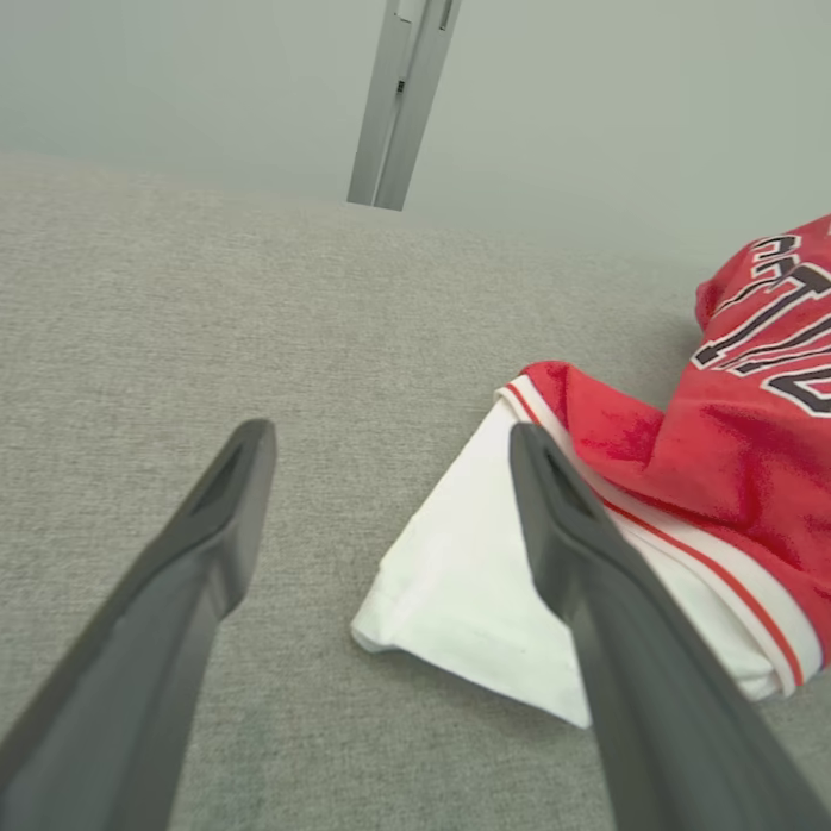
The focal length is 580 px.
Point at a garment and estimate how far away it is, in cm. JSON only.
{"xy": [785, 489], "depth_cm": 19.1}
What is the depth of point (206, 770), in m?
0.143
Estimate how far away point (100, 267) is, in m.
0.279
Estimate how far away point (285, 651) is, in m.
0.167
